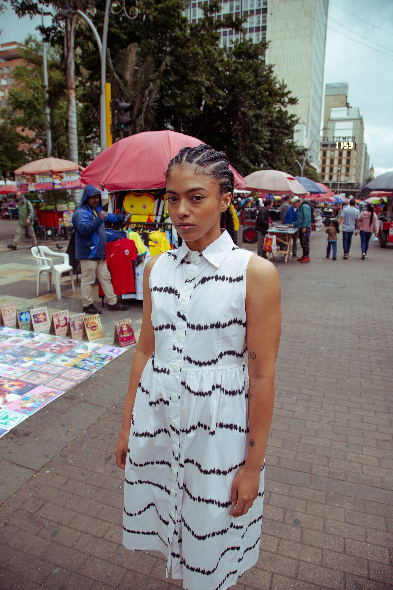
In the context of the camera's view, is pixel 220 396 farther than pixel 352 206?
No

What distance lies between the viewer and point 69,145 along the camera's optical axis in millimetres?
13180

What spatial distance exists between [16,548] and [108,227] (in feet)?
18.8

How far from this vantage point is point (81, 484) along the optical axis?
2.68m

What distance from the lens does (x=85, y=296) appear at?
6234 mm

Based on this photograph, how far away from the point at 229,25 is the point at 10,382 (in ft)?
62.9

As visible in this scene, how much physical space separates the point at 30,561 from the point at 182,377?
5.44ft

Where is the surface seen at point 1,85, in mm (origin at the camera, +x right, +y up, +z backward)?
(-33778, 36295, -65875)

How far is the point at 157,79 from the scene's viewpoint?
14.6 m

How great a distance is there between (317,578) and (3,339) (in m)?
4.61

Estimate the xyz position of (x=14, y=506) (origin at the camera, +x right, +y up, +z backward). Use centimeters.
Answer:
(-119, -139, -250)

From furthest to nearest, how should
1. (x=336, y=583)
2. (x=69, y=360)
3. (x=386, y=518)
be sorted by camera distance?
(x=69, y=360)
(x=386, y=518)
(x=336, y=583)

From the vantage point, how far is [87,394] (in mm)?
3879

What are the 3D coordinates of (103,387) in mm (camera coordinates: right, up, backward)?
(-985, -975, -4031)

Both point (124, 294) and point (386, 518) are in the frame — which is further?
point (124, 294)

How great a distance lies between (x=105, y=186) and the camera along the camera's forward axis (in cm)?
628

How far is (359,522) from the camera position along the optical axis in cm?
240

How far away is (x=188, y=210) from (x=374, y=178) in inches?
651

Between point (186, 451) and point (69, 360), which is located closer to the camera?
point (186, 451)

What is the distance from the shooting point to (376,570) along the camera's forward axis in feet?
6.82

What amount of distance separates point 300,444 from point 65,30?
14316 millimetres

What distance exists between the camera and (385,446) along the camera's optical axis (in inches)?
125

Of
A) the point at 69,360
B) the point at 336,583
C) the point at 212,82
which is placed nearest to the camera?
the point at 336,583
